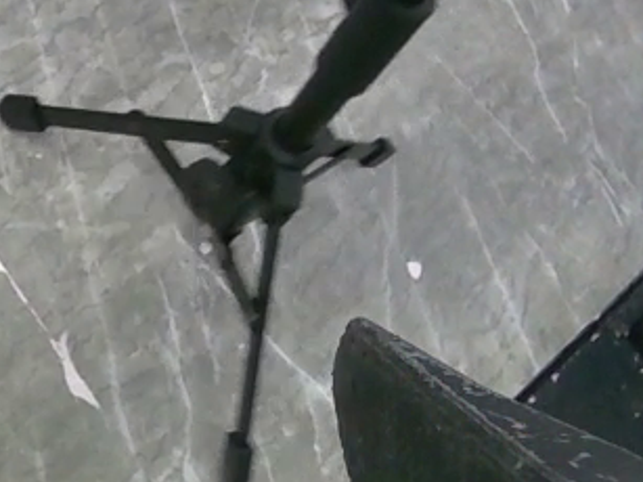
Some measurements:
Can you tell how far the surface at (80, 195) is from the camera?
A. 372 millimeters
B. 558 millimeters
A.

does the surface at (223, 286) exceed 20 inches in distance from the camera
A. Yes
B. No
B.

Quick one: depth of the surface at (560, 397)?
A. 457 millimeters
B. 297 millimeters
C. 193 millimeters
A.

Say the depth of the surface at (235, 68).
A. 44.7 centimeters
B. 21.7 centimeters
A.

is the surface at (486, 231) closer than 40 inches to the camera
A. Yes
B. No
A.

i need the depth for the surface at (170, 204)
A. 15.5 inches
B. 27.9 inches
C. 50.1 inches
A.

